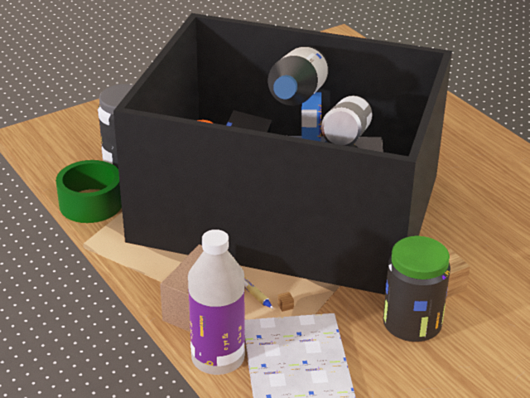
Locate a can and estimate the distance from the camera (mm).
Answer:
(346,121), 1381 mm

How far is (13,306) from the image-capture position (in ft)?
8.527

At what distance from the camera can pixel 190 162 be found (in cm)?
139.8

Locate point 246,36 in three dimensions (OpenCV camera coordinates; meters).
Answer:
(-0.028, -0.246, 1.602)

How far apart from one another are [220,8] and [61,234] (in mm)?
1411

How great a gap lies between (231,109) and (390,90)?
263 millimetres

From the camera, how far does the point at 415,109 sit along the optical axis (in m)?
1.589

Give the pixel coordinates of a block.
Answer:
(286, 301)

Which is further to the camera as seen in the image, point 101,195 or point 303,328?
point 101,195

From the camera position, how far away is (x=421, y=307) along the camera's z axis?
131.6cm

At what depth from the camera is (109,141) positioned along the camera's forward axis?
1584 mm

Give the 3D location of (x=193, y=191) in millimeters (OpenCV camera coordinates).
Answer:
(-96, -9, 1426)

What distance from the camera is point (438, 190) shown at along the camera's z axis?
64.14 inches

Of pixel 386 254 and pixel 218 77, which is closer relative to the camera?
pixel 386 254

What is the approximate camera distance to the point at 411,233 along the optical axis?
140.8 cm

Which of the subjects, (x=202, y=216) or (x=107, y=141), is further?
(x=107, y=141)

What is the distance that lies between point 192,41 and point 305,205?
0.376 meters

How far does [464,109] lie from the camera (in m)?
1.824

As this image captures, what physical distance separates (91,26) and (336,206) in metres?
2.613
